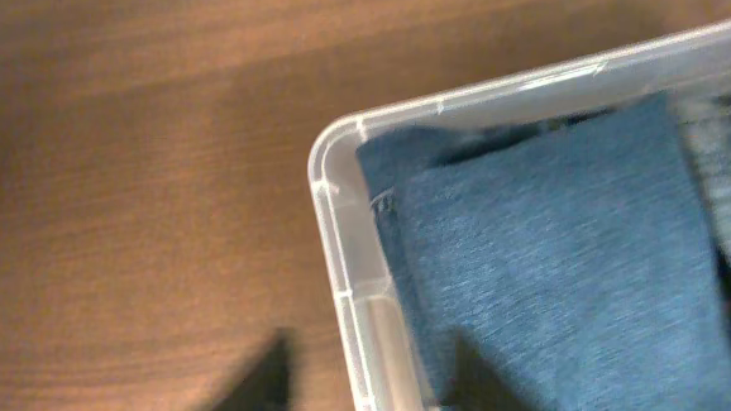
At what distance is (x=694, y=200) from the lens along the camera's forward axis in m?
0.19

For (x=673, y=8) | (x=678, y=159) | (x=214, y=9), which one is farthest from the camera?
(x=214, y=9)

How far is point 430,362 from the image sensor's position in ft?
0.68

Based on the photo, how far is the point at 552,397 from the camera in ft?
0.61

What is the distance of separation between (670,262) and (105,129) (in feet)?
1.48

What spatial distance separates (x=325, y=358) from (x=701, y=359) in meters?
0.24

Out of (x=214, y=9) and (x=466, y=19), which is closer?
(x=466, y=19)

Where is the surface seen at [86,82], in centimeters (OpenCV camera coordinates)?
(-27.2, -12.0, 40.2)

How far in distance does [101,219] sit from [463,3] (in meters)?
0.38

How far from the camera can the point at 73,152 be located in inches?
15.45

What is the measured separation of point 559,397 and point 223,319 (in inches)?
10.32

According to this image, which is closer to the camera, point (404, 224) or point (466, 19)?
point (404, 224)

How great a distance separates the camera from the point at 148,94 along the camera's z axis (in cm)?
39.0

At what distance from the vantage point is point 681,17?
1.080 feet

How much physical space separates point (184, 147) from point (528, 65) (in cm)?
31.1

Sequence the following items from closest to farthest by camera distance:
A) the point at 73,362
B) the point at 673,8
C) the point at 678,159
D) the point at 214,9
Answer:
1. the point at 678,159
2. the point at 673,8
3. the point at 73,362
4. the point at 214,9

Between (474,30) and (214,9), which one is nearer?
(474,30)

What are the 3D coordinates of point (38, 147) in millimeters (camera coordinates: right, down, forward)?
(-315, -56, 399)

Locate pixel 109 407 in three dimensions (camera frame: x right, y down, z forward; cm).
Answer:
(-21.5, 17.0, 34.9)

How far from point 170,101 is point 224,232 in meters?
0.14

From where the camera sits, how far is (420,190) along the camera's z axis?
0.678ft

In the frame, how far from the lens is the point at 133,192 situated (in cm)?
37.7

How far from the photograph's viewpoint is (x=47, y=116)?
40.3 cm
